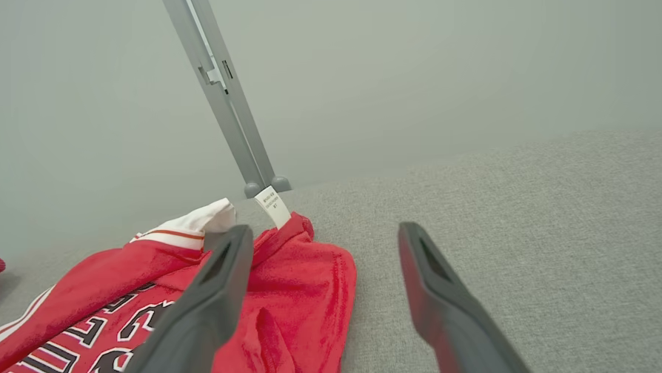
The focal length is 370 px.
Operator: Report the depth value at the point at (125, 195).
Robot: About 87 cm from the camera.
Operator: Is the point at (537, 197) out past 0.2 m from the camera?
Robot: Yes
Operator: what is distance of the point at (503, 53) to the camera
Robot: Estimated at 69 cm.
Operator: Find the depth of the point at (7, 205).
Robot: The camera is 88 cm from the point at (7, 205).
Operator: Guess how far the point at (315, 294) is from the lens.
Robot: The depth is 28 cm.
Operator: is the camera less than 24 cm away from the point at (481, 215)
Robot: No
